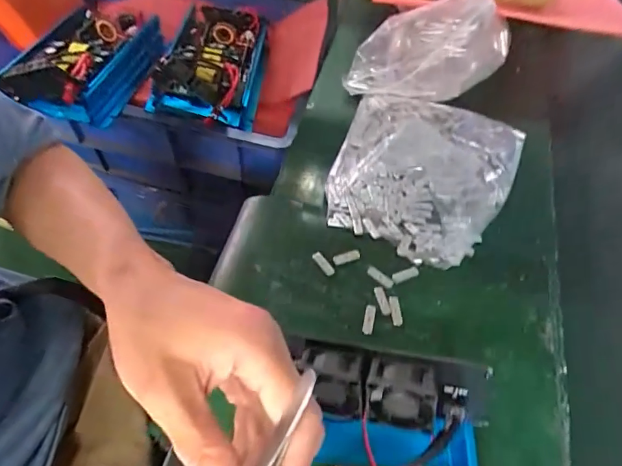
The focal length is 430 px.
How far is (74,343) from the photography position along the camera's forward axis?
423 millimetres

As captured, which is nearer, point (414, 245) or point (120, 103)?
point (414, 245)

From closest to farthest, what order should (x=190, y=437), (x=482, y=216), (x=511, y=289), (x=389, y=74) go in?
(x=190, y=437) < (x=511, y=289) < (x=482, y=216) < (x=389, y=74)

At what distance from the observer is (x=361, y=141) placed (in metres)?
0.469

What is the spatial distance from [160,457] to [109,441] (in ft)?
0.161

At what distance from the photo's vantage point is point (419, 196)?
1.481 feet

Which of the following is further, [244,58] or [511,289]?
[244,58]

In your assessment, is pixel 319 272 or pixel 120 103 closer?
pixel 319 272

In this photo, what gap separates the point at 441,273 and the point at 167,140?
502mm

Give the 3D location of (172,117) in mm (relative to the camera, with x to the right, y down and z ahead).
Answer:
(-214, -179, 664)

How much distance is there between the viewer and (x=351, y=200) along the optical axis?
431 mm

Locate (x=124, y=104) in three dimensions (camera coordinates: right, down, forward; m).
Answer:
(-0.285, -0.197, 0.659)

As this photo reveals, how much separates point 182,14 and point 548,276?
0.806 meters

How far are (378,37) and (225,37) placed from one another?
1.116 ft

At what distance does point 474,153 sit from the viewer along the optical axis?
1.504ft

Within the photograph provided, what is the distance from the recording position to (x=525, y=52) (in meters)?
0.593

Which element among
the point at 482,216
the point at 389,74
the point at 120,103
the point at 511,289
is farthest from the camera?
the point at 120,103

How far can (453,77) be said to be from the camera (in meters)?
0.501

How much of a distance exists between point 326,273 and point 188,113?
16.26 inches

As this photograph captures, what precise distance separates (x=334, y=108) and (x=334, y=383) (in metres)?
0.353

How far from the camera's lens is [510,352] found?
358 millimetres

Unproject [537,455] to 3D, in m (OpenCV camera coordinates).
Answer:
(0.167, 0.164, 0.318)

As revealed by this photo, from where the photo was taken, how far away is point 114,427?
396mm
